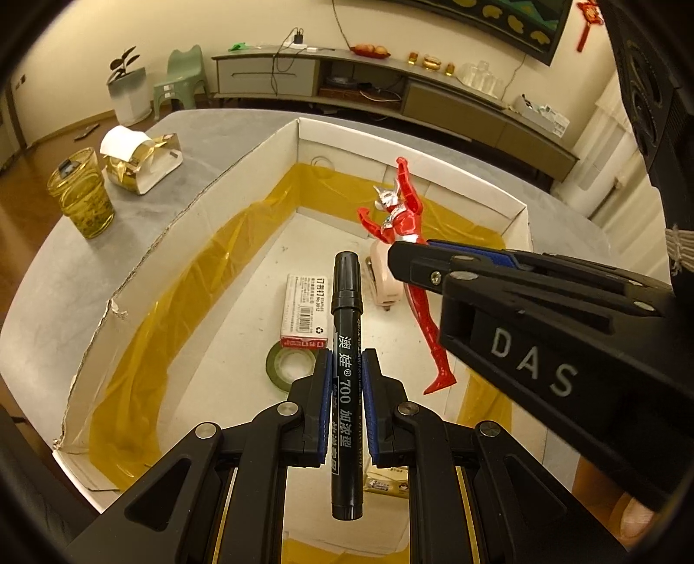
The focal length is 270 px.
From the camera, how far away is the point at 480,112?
1054 mm

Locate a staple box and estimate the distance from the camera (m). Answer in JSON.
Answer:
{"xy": [304, 310], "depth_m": 0.217}

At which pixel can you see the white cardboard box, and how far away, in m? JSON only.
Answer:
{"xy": [195, 207], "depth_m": 0.134}

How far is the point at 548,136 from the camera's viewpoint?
105.6cm

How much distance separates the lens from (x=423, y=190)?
22.0 cm

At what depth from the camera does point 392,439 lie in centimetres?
6.9

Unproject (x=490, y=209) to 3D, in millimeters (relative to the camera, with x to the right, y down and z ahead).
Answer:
(132, -70, 207)

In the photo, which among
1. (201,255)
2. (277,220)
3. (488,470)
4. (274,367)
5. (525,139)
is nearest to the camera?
(488,470)

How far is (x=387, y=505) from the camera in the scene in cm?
16.0

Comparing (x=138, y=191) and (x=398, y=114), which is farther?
(x=398, y=114)

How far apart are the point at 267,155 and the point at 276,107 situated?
5.536ft

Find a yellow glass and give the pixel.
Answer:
[83, 200]

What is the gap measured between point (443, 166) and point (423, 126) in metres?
1.498

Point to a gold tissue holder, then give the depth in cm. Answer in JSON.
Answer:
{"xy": [143, 163], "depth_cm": 27.2}

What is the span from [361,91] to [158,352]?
1.571 meters

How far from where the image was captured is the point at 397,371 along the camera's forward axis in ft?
0.733

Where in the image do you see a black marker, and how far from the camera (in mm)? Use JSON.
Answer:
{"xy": [346, 321], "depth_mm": 124}

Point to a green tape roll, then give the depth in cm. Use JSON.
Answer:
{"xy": [289, 367], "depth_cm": 20.7}

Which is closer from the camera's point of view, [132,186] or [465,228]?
[465,228]

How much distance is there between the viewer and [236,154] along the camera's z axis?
0.367 meters

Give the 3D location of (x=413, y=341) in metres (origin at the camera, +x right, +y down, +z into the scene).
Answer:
(0.065, 0.050, 0.240)

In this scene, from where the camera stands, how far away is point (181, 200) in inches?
11.82

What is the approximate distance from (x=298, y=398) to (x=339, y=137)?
0.678 ft
